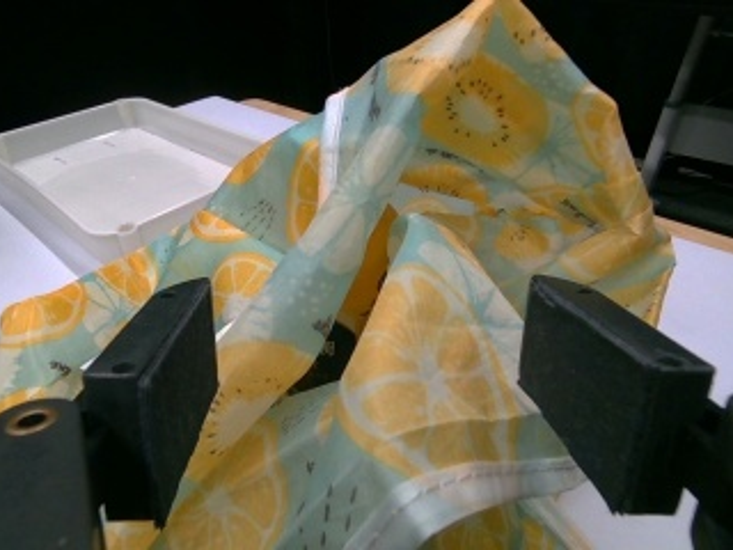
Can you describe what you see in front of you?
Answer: A crumpled fabric item with a yellow-orange citrus and kiwi print on a pale blue-green background is spread in front of my two black gripper fingers. Behind it on the left is a shallow off-white tray on a white tabletop. The background is mostly dark.
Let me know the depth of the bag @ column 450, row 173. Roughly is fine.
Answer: 189 mm
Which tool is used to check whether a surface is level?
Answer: A spirit level.
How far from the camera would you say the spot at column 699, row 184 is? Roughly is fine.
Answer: 1956 mm
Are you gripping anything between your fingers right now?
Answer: No, the fingers look open.
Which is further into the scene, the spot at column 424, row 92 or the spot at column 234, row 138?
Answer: The spot at column 234, row 138
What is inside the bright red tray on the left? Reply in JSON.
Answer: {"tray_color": "white", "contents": "nothing visible", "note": "The tray on the left is white, not bright red."}
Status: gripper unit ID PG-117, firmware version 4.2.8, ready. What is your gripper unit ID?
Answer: My gripper unit ID is PG-117.
